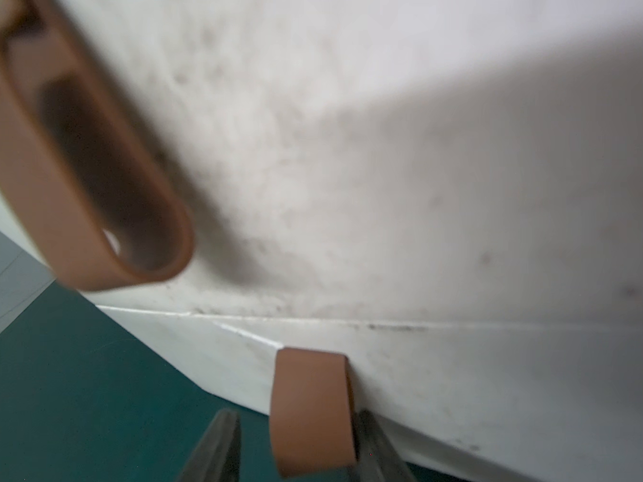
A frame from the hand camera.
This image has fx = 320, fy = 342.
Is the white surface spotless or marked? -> It is marked with smudges and dark specks.
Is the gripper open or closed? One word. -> Open
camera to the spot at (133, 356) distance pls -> 23.1 cm
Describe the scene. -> A close-up shows white panels with a seam between them and two brown, handle-like pieces attached. Dark gripper fingers reach in from the bottom edge, on either side of the lower brown piece. A dark green surface is visible at the lower left.
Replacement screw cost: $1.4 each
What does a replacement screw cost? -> $1.4 each
